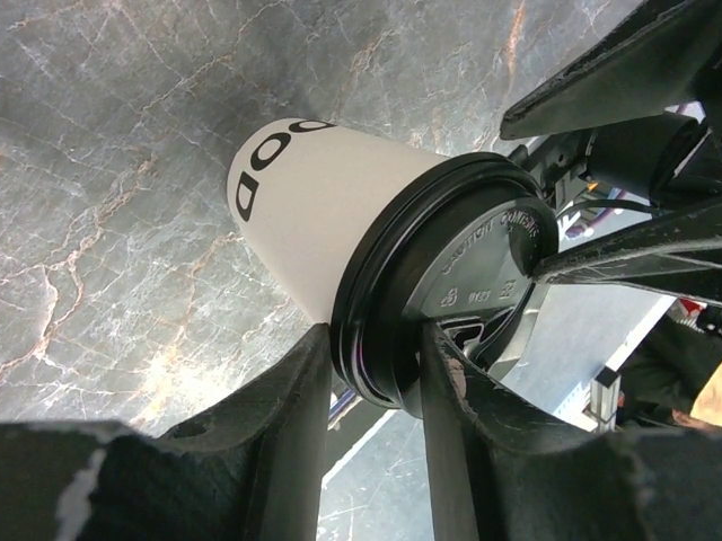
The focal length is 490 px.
What depth does the camera see pixel column 658, row 485 at? Roughly is fine. Answer in a sentence. From the look of it, pixel column 658, row 485 is 3 cm from the camera.
What depth does the camera see pixel column 581, row 455 at? Roughly is fine. Answer in a sentence. From the look of it, pixel column 581, row 455 is 3 cm from the camera.
What depth does the camera see pixel column 470, row 88 at? Roughly is fine. Answer in a sentence. From the look of it, pixel column 470, row 88 is 28 cm from the camera.
What depth does the camera see pixel column 509, row 29 at? Roughly is fine. Answer in a sentence. From the look of it, pixel column 509, row 29 is 27 cm from the camera.
What depth does the camera see pixel column 358, row 244 at? Roughly is fine. Answer in a sentence. From the look of it, pixel column 358, row 244 is 13 cm from the camera.
What depth does the camera see pixel column 107, row 184 at? Roughly is fine. Answer in a sentence. From the look of it, pixel column 107, row 184 is 18 cm from the camera.
What distance separates pixel column 496, row 351 from the camera? Roughly is fine. Answer in a sentence. Pixel column 496, row 351 lies at roughly 17 cm from the camera.
